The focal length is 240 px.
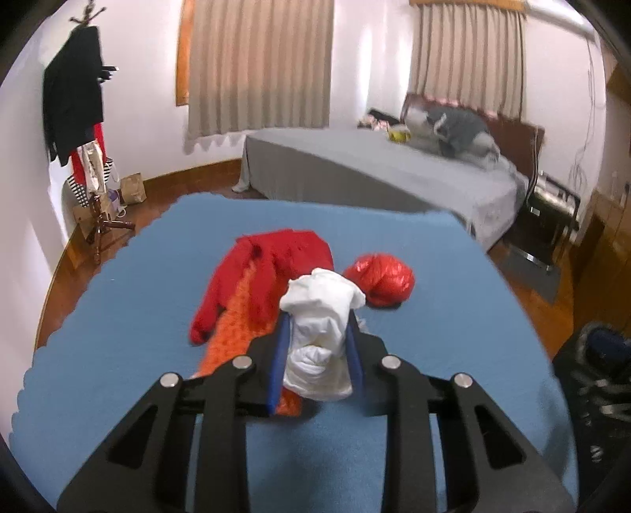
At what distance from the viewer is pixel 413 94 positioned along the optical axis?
7.799ft

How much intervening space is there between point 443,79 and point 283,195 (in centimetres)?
239.8

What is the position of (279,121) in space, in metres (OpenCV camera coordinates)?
(-0.405, -1.419, 2.209)

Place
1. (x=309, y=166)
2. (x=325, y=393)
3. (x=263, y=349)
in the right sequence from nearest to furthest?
(x=263, y=349) < (x=325, y=393) < (x=309, y=166)

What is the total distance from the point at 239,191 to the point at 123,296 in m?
1.82

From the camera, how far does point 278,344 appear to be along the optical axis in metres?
0.09

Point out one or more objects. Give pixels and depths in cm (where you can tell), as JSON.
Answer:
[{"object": "white crumpled wad", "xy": [320, 300], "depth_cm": 12.6}, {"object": "orange net", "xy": [237, 328]}, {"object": "coat stand", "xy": [75, 118]}, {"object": "blue-covered table", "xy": [434, 355], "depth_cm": 19.2}, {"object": "red crumpled bag", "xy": [381, 278], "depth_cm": 22.7}, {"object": "red sheet", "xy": [276, 257], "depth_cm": 21.0}]

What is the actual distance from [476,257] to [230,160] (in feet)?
7.79

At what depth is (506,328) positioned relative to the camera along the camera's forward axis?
0.698 feet

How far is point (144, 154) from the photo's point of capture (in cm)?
162.3

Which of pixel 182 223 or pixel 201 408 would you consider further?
pixel 182 223

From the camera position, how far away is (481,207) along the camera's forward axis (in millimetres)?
771

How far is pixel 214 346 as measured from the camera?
0.440 feet

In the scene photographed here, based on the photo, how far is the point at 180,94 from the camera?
1.52 meters

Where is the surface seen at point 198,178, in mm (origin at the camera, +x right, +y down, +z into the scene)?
(-1162, -780, 2072)

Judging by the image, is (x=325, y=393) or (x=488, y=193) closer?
(x=325, y=393)

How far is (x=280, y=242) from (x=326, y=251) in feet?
0.15

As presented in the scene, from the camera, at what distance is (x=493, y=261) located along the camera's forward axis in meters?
1.24
